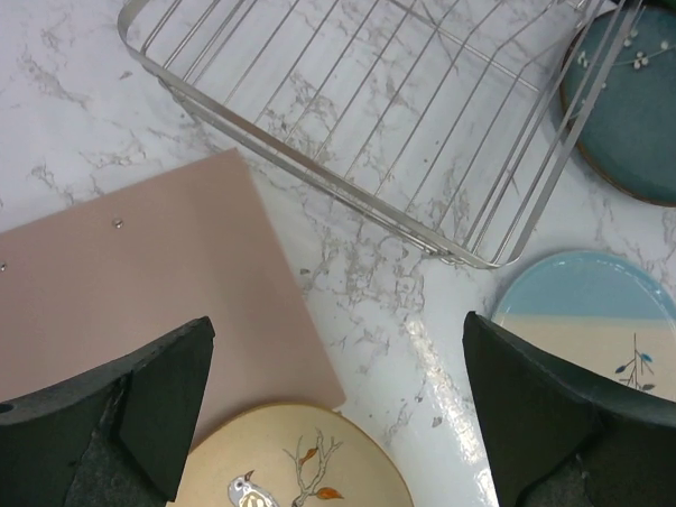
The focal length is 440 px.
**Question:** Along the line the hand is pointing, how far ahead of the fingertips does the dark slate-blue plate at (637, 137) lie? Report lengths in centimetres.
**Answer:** 30.4 cm.

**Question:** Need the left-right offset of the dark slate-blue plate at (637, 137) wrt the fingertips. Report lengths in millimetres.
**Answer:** 304 mm to the right.

